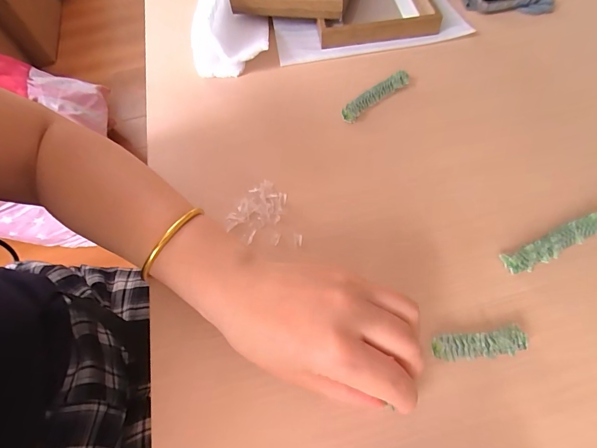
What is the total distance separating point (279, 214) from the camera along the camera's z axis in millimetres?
298

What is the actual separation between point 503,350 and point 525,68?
32.6 cm

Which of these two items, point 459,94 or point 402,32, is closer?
point 459,94

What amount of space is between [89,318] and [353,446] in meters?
0.300

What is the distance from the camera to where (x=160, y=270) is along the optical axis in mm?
229

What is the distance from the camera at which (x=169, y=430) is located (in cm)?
21.8

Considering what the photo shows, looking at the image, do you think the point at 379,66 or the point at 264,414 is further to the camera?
the point at 379,66

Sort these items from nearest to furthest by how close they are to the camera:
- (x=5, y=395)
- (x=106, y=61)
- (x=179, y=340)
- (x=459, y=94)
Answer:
(x=179, y=340)
(x=5, y=395)
(x=459, y=94)
(x=106, y=61)

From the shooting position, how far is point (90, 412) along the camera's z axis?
311 millimetres

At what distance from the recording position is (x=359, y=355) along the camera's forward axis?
0.168m

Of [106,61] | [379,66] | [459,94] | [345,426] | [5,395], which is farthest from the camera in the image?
[106,61]

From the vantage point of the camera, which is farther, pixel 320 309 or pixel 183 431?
pixel 183 431

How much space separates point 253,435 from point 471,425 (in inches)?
5.39

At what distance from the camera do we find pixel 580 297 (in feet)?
0.798

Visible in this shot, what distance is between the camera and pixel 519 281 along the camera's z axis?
0.827 ft

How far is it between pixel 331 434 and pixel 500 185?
0.248 meters

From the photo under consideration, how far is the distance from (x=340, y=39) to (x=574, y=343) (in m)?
0.380

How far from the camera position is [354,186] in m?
0.313

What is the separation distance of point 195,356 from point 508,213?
275 mm

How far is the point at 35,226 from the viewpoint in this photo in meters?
1.050

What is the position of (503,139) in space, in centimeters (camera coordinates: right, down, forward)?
(20.1, -8.3, 33.1)

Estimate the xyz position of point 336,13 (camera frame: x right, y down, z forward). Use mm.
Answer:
(45, -253, 403)

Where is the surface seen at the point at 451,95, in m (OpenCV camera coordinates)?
(0.165, -0.138, 0.363)
